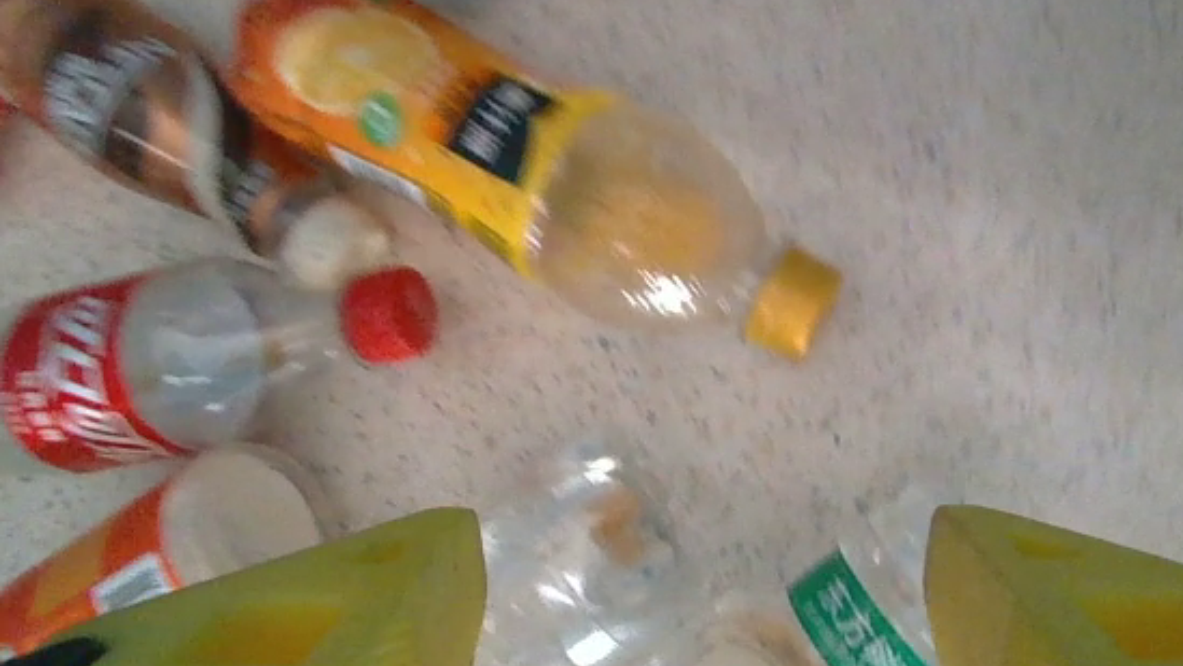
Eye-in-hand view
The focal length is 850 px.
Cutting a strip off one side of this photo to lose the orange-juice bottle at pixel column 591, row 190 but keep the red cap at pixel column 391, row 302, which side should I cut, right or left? right
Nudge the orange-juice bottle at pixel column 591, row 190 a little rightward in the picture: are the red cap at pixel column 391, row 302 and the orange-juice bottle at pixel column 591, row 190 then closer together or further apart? further apart
